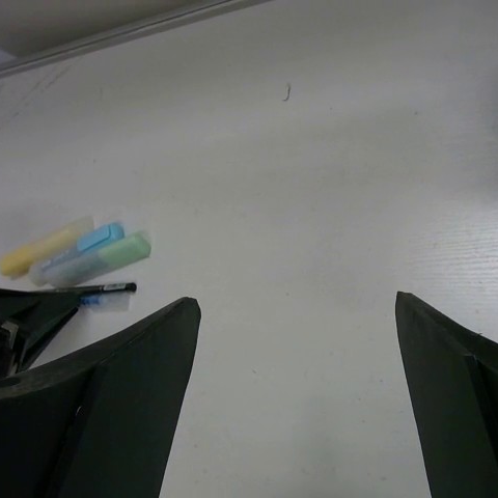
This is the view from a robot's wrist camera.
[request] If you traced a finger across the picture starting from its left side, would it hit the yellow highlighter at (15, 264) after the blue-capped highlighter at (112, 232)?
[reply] no
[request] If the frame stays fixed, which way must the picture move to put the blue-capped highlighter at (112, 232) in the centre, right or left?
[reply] right
